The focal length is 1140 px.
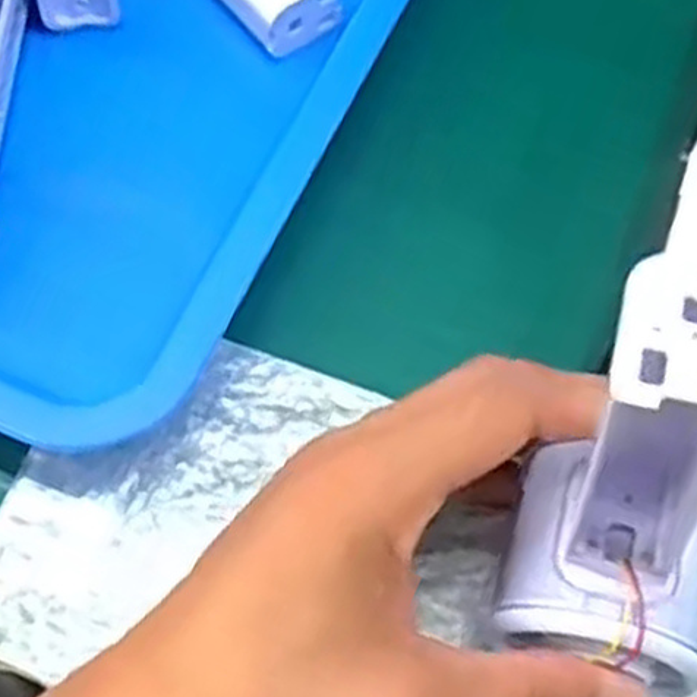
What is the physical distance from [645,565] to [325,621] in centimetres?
8.0

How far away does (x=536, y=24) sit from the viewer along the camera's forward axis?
1.524 ft

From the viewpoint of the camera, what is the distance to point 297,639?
26.8 centimetres

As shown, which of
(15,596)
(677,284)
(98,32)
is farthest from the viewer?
(98,32)

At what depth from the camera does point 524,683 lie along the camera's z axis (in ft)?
0.920

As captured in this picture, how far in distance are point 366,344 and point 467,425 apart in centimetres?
18.0

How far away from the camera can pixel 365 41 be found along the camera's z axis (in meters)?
0.389

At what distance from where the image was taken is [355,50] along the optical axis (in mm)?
385

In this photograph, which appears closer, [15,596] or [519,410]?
[519,410]

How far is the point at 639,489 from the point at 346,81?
16.8 cm

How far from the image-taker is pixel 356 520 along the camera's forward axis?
273mm

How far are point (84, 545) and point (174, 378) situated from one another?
56 mm

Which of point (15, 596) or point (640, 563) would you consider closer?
point (640, 563)

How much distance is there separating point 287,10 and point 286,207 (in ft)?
0.291

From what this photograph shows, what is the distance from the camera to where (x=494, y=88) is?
0.462 m

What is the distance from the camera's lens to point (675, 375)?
0.678 ft

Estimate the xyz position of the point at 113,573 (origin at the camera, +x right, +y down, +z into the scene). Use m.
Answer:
(-0.069, 0.066, 0.332)

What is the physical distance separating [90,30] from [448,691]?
0.279 meters

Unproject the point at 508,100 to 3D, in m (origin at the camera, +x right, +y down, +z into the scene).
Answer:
(0.065, -0.100, 0.464)

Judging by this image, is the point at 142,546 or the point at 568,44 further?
the point at 568,44

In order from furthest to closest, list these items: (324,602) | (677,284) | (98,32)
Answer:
(98,32) → (324,602) → (677,284)

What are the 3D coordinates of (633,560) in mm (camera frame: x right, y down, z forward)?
(70, 52, 284)

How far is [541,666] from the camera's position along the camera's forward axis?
0.282 metres
